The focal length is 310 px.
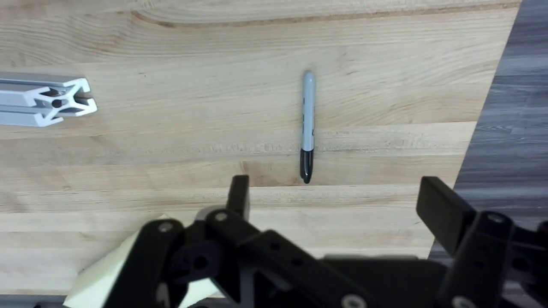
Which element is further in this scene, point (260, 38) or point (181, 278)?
point (260, 38)

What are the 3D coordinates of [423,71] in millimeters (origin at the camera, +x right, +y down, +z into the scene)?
(133, -75, 284)

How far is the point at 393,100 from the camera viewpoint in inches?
11.95

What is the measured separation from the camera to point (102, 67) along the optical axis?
30.3 cm

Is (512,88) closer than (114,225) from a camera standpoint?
No

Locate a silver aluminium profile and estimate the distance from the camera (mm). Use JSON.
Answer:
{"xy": [43, 102], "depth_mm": 300}

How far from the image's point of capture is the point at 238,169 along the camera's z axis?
14.69 inches

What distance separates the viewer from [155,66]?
29.8 cm

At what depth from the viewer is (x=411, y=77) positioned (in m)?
0.288

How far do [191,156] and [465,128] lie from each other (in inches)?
11.61

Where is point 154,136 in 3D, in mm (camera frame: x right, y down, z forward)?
(-135, -21, 350)

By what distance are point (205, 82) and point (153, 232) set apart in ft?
0.740

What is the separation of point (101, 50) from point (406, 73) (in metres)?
0.281

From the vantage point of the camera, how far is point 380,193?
38.2 centimetres

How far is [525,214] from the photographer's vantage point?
1619mm

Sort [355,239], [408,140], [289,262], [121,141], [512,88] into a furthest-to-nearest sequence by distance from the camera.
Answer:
[512,88], [355,239], [121,141], [408,140], [289,262]

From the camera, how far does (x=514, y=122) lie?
1.302 meters

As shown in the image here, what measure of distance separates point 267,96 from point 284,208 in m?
0.162
